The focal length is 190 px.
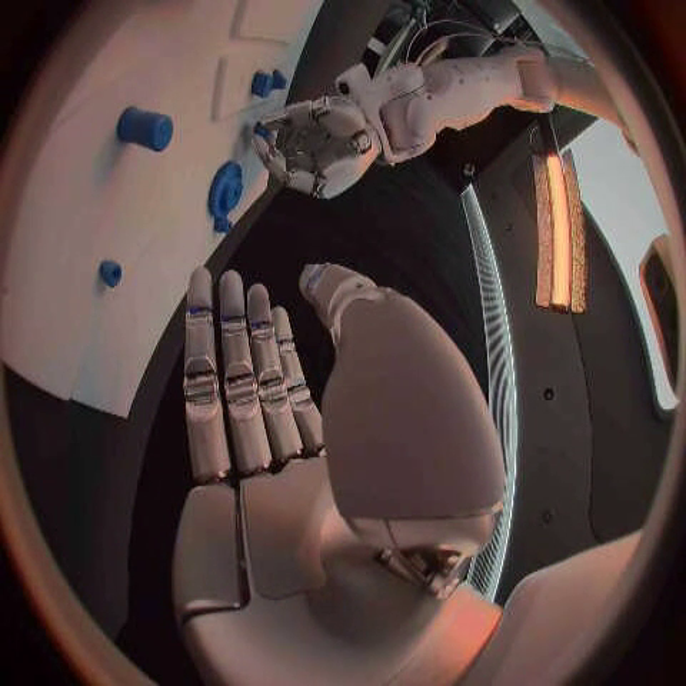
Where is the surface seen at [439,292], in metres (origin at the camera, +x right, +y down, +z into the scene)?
(0.834, -0.333, 1.427)

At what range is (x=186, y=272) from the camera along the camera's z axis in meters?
0.194

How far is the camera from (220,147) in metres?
0.144

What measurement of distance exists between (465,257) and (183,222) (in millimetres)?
2418

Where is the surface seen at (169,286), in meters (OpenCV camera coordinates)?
(-0.195, -0.052, 0.167)

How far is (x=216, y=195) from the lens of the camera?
0.172 metres

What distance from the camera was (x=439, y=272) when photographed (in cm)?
149.1

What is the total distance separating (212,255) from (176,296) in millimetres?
100

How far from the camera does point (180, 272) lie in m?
0.181

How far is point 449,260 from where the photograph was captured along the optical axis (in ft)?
5.331

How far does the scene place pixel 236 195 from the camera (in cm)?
20.3

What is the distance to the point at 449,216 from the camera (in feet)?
6.214

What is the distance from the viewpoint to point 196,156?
0.390 feet

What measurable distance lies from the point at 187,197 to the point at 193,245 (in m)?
0.058

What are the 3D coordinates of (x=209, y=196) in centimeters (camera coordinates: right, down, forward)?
(-15.1, -13.8, 17.1)
